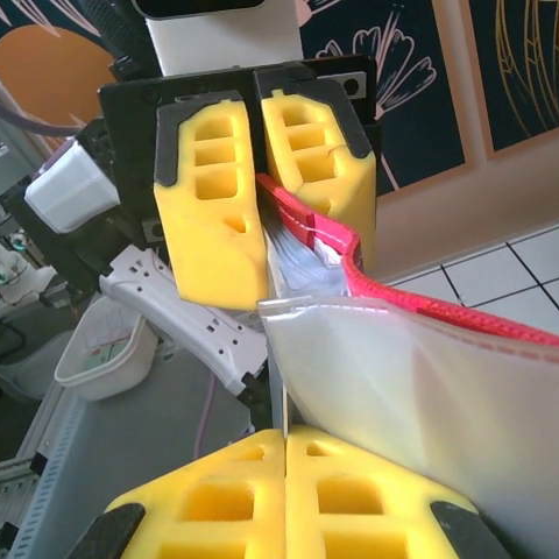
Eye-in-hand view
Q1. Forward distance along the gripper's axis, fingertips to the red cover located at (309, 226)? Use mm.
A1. 22mm

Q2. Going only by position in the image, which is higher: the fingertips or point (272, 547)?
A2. the fingertips

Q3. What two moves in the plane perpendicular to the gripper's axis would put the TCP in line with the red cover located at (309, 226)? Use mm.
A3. 5mm to the right, 41mm up

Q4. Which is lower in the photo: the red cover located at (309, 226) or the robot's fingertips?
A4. the robot's fingertips

